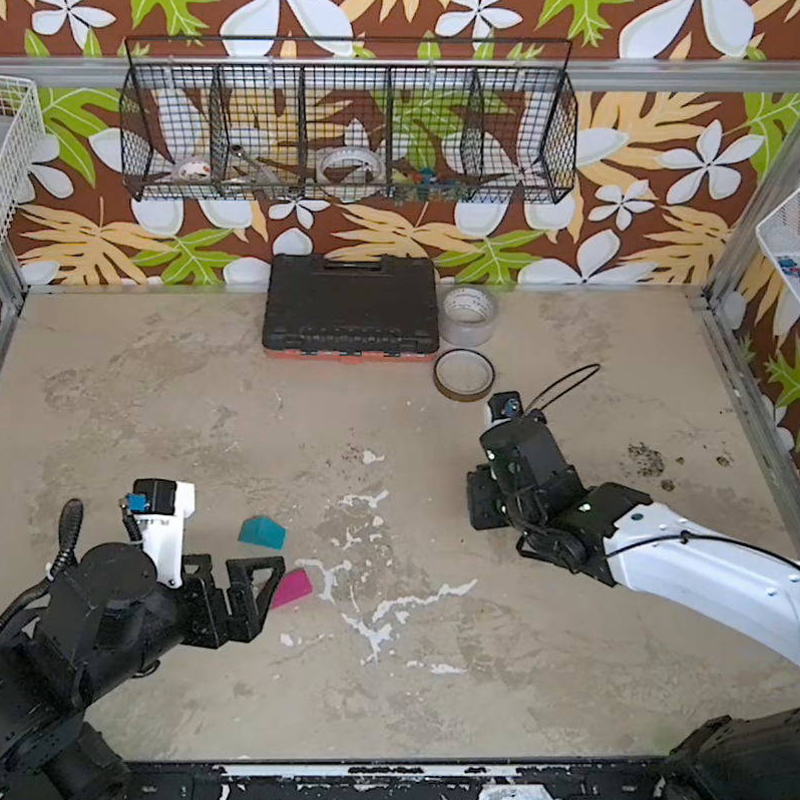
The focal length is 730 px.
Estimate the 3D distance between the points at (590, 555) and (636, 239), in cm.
72.0
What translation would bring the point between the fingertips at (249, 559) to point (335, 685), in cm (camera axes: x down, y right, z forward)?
17.6, 8.5, 12.4
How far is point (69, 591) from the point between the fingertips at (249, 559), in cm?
23.7
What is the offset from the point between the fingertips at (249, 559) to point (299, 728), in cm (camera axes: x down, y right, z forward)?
21.2, 4.5, 9.7
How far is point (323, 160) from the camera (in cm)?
99.0
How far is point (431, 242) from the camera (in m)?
1.18
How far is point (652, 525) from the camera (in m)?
0.60
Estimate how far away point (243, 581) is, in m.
0.62
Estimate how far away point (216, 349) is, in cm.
115.5
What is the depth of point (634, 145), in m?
1.06
